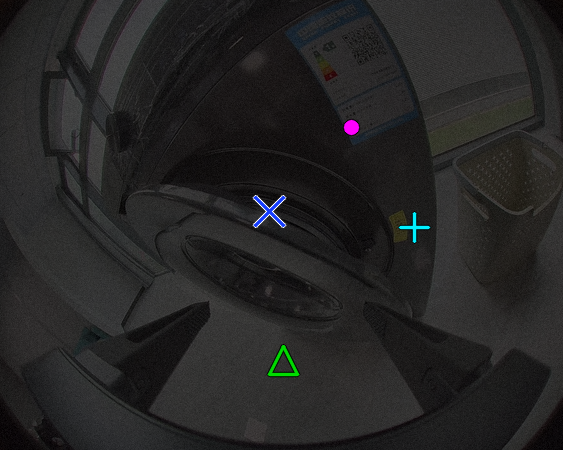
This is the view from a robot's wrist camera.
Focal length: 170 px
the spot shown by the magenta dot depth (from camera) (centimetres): 12.4
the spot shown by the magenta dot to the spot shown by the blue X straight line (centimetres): 13.8
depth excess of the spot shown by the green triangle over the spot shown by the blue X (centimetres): 35.7
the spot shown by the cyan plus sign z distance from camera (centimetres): 17.7
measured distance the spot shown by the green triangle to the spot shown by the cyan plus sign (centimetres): 70.9
